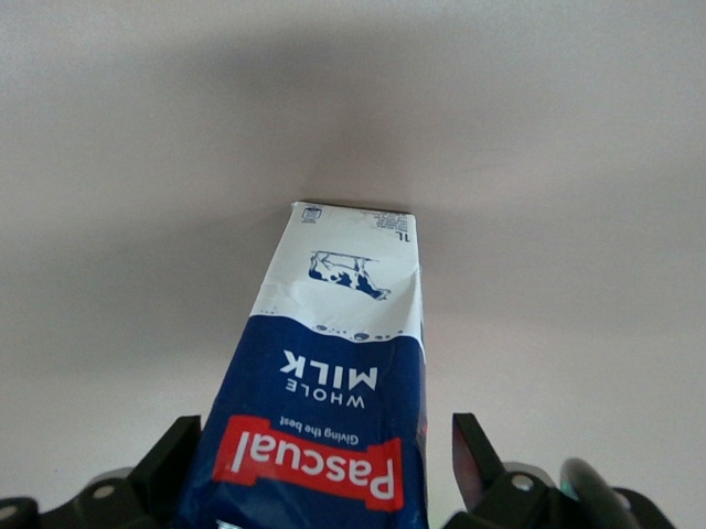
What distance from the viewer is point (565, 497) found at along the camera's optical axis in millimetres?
104

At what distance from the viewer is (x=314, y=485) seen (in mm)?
112

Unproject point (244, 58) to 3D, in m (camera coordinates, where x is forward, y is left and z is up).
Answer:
(0.218, 0.057, 0.106)

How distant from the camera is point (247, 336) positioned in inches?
6.09

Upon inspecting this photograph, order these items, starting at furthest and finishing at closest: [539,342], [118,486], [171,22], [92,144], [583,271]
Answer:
[539,342] > [583,271] > [92,144] > [171,22] > [118,486]

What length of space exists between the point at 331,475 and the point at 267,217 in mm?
179

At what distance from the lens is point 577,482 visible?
0.351 feet

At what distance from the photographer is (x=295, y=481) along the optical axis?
113 millimetres

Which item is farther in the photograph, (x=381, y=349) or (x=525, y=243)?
(x=525, y=243)

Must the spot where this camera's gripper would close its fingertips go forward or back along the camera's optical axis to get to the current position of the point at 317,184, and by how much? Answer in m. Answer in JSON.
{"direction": "forward", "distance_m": 0.088}

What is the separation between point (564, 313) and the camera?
0.289 metres

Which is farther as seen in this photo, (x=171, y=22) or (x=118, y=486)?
(x=171, y=22)

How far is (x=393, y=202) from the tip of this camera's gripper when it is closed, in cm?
13.8

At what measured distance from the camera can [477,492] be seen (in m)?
0.118

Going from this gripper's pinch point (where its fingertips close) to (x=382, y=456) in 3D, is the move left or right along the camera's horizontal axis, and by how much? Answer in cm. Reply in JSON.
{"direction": "right", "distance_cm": 1.8}

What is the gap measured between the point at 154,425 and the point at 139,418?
0.59 inches

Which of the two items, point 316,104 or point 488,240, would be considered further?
point 488,240

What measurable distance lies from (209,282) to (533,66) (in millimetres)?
234

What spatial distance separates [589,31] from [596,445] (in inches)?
12.65

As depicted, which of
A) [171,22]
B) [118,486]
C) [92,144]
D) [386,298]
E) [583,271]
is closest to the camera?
[118,486]

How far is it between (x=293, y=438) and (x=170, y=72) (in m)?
0.199

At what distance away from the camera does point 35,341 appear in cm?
33.3

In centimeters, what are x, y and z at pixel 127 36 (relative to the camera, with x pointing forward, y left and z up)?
(21.5, 11.6, 11.7)

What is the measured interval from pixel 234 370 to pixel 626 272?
0.250m

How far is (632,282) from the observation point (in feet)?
0.896

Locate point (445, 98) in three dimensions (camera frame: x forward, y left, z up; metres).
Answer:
(0.222, -0.047, 0.088)

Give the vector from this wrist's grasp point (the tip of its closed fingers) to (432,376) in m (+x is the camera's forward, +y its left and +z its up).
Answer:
(0.163, -0.070, -0.025)
